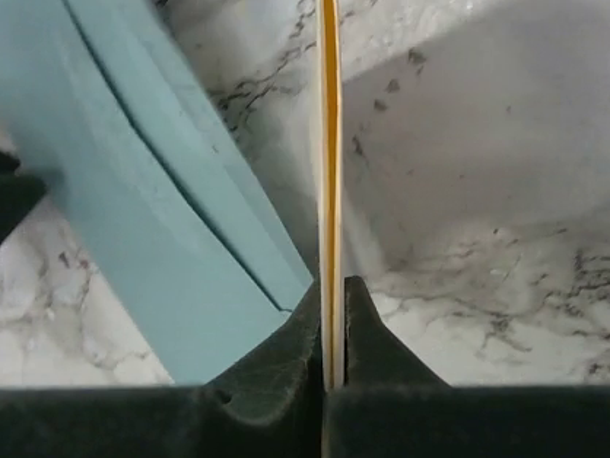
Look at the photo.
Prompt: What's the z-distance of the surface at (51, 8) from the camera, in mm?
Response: Somewhere near 245 mm.

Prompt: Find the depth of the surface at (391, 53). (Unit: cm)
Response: The depth is 17 cm.

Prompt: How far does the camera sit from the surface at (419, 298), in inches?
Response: Estimated at 8 in.

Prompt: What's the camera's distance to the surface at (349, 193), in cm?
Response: It's about 19 cm away.

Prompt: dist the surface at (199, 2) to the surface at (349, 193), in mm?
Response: 87 mm

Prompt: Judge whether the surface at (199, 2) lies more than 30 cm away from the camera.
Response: No

